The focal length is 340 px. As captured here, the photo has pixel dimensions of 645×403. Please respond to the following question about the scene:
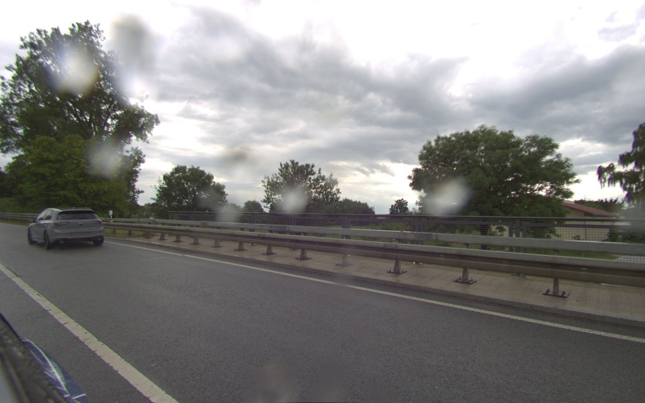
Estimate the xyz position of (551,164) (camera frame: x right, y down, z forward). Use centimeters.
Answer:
(1466, -219, 2100)

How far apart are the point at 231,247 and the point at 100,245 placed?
4305 mm

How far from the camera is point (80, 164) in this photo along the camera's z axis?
35.3 m

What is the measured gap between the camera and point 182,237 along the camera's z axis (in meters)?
12.0

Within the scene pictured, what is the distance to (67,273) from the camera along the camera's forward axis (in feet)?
26.2

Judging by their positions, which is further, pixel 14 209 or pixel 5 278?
pixel 14 209

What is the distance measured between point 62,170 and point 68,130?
2581 cm

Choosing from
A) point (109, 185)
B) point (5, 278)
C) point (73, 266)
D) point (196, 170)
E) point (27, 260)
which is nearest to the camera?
point (5, 278)

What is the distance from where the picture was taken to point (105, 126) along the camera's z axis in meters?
49.8

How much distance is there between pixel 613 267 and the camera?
4448mm

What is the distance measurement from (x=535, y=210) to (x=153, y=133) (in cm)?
5133

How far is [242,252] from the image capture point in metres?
10.2

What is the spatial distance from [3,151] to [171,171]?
24.0 metres

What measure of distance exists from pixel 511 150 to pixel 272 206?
25.8 metres

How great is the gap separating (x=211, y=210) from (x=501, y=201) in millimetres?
41270

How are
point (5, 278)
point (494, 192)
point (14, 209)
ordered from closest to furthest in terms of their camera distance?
point (5, 278) → point (494, 192) → point (14, 209)

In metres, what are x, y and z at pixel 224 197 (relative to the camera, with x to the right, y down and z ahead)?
(-15.25, -0.41, 55.17)

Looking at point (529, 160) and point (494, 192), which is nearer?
point (529, 160)

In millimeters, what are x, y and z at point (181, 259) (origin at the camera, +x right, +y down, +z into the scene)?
(-4022, 1685, 9893)

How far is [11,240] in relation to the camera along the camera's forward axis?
17.4 meters

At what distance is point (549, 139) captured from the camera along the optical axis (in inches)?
858

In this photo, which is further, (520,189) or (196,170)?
(196,170)

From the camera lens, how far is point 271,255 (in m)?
9.44
